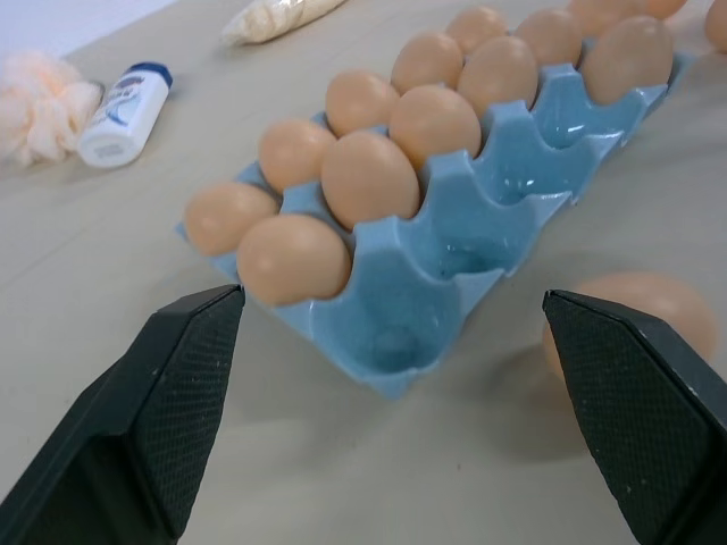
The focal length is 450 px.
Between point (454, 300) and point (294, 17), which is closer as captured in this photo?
point (454, 300)

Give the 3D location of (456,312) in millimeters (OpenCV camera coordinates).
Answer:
(34, 14, 164)

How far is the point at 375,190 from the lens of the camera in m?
0.180

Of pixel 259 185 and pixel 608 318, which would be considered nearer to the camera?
pixel 608 318

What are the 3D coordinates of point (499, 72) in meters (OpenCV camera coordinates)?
(0.067, -0.099, 0.217)

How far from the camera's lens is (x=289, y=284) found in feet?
0.530

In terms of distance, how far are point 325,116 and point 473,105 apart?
3.07 inches

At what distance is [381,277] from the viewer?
16.6 cm

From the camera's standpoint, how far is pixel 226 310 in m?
0.093

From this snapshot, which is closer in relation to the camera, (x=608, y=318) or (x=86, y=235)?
(x=608, y=318)

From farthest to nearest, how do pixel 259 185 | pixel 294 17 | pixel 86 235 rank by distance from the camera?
pixel 294 17, pixel 86 235, pixel 259 185

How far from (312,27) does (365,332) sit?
419 millimetres

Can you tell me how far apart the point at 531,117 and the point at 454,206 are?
0.196 feet

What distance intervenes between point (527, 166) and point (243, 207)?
5.10 inches

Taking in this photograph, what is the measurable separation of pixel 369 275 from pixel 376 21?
383mm

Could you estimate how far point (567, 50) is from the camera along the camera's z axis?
0.776 ft

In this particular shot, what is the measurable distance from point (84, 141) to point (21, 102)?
92mm

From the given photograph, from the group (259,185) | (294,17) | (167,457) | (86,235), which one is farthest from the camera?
(294,17)

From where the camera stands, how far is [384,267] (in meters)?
0.164

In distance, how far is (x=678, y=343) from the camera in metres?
0.069

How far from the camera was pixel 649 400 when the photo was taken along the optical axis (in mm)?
67

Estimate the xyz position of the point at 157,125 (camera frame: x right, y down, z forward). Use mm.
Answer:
(-177, -129, 384)

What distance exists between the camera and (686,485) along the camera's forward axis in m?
0.060
